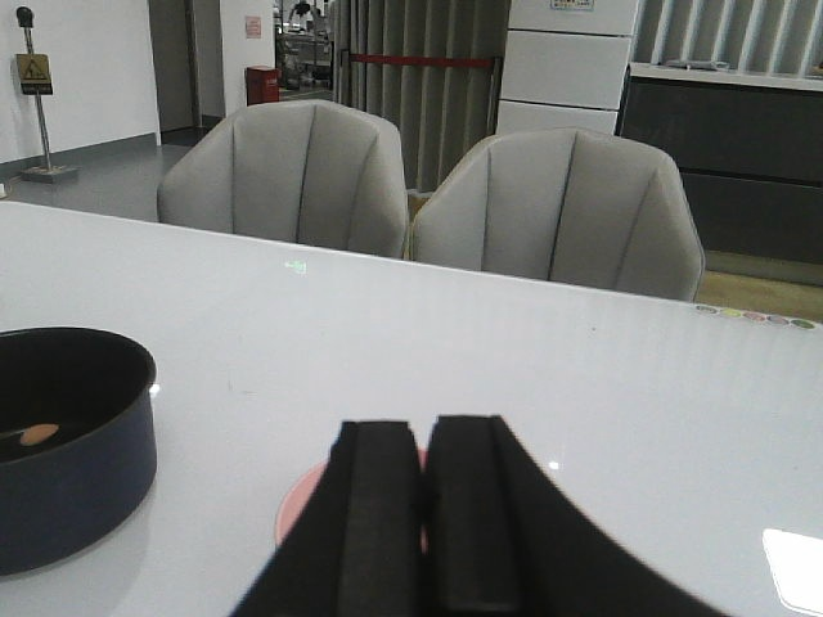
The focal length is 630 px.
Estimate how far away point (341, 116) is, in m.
1.237
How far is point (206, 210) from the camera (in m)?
1.216
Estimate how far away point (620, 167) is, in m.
1.103
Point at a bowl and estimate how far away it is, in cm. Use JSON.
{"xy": [79, 455], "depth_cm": 36.6}
